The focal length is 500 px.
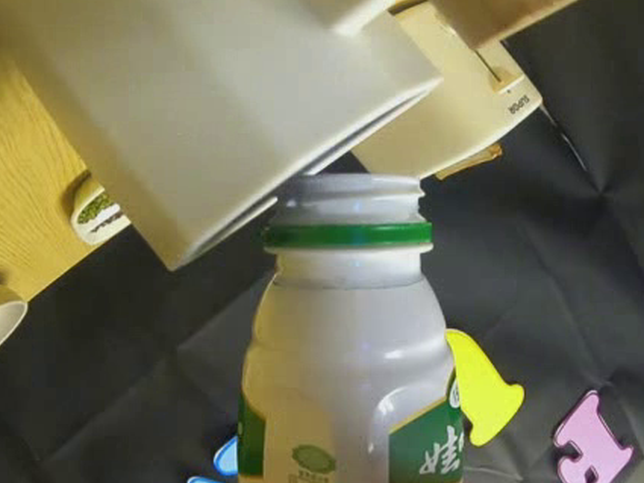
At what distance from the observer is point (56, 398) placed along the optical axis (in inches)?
24.41

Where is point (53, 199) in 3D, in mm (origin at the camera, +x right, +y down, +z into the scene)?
(-187, -39, 311)

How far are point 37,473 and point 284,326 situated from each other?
29.09 inches

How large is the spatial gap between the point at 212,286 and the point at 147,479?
359 millimetres

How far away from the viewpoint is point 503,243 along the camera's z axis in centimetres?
101.3

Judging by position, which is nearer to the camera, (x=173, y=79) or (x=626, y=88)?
(x=173, y=79)

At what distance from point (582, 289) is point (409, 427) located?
118.4cm

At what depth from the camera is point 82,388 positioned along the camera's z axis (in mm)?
639

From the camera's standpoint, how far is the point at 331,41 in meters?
0.08

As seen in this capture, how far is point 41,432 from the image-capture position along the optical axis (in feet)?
1.96

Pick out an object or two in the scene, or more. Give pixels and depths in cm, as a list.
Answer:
- cup [196, 52]: 8.0 cm
- bottle [347, 445]: 8.9 cm

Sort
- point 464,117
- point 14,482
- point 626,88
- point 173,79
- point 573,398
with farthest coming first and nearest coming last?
point 573,398, point 626,88, point 14,482, point 464,117, point 173,79

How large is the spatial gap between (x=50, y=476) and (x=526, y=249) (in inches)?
41.27

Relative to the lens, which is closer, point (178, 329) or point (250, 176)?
point (250, 176)

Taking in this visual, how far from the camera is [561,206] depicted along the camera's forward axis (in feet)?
3.65

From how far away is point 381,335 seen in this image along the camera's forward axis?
0.09m

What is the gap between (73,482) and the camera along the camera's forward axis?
0.60 m

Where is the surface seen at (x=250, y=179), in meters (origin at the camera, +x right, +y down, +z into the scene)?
(-0.012, -0.012, 0.082)
